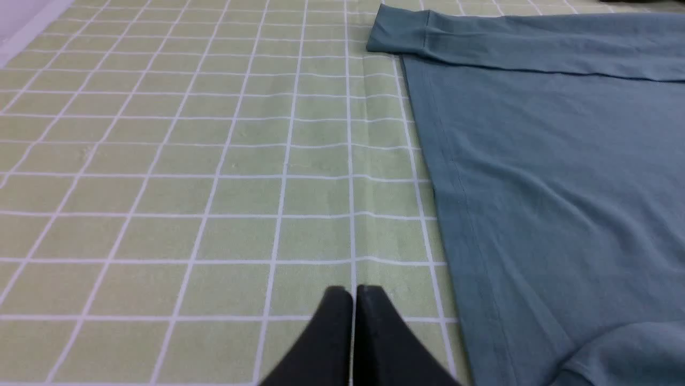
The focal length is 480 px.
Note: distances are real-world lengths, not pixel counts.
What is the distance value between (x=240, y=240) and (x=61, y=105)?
23.1 centimetres

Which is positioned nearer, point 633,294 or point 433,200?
point 633,294

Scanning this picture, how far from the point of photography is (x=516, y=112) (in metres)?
0.42

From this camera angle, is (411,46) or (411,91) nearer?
(411,91)

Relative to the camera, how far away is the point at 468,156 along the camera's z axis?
1.209 feet

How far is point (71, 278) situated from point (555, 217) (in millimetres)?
298

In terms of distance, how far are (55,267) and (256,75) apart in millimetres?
252

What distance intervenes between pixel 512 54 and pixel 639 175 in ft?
0.64

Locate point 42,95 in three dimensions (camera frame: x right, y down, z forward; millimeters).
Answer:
(-263, -90, 422)

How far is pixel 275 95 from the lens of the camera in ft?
1.42

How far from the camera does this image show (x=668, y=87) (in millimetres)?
459

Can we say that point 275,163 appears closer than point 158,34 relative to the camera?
Yes

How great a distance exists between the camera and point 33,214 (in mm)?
313

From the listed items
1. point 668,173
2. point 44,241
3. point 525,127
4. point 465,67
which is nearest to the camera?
point 44,241

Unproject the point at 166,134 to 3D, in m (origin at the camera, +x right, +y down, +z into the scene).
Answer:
(-0.140, -0.051, 0.383)

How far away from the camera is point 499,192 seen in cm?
33.8

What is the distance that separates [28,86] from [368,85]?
306 mm

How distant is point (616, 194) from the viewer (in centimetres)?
33.8

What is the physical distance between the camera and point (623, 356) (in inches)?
9.32

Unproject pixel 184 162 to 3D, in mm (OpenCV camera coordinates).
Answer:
(-118, -27, 358)

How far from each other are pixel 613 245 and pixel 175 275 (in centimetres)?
26.5

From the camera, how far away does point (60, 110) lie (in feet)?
1.33

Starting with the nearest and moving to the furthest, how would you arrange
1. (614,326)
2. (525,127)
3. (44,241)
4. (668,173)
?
(614,326) → (44,241) → (668,173) → (525,127)
